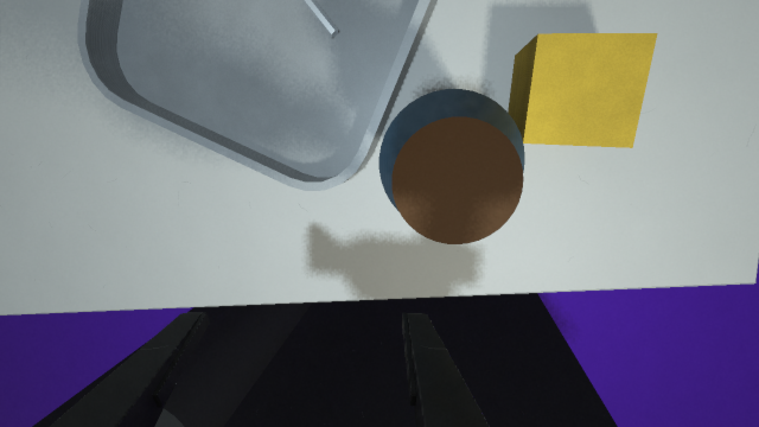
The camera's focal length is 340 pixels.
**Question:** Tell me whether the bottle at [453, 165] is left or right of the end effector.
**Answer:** Right, I think.

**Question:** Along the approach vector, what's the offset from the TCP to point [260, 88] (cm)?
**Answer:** 14.6 centimetres or so.

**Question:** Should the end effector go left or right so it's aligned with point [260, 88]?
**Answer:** Left.

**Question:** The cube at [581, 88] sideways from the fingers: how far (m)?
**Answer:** For the cube at [581, 88]: 0.119 metres to the right.

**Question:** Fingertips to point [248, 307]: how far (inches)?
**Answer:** Looks like 14.2 inches.

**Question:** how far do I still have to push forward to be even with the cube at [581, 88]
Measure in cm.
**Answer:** The cube at [581, 88]: 6.9 centimetres.

